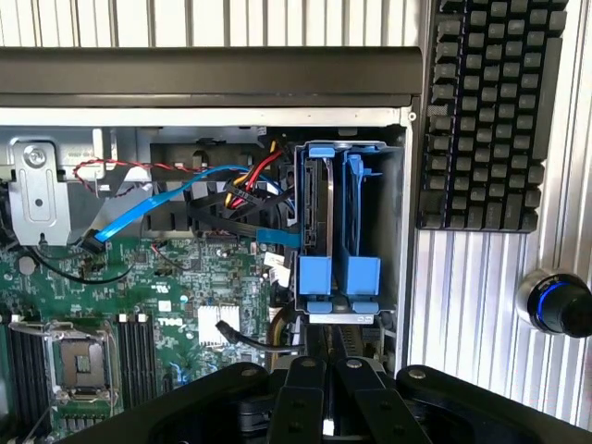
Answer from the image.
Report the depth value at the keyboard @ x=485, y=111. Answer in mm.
341
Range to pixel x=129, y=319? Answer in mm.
378
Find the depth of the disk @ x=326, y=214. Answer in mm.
243
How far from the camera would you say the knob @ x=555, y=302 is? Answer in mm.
360
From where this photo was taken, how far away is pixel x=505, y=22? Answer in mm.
332
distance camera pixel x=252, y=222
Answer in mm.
297
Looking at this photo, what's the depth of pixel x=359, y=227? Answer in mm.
262
